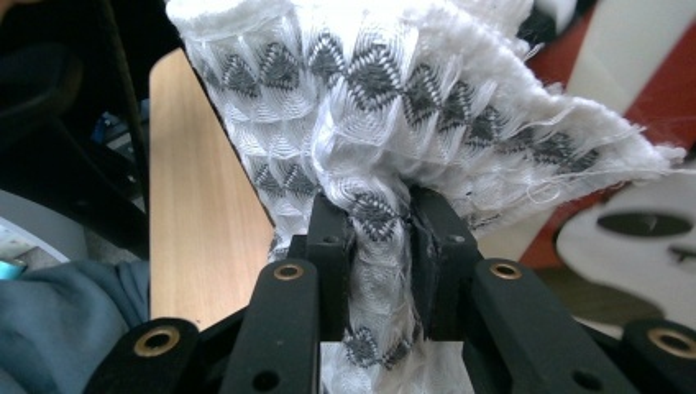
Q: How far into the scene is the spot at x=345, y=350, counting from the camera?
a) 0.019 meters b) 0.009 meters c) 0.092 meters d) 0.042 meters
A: c)
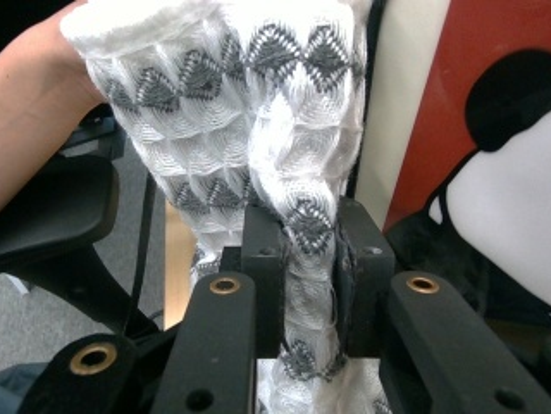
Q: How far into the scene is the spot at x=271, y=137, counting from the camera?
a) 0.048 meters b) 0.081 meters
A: b)
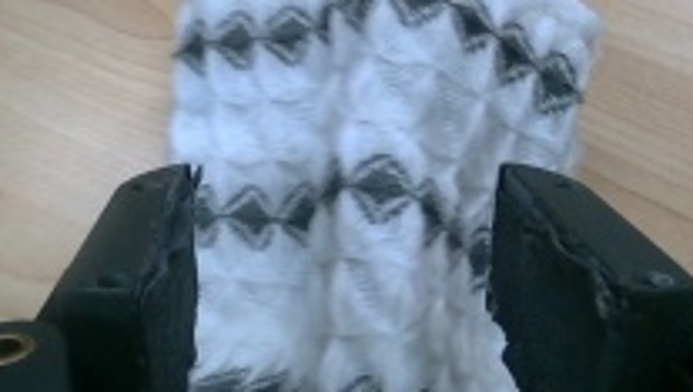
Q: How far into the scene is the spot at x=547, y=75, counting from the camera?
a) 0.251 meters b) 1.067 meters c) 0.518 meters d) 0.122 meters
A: d)
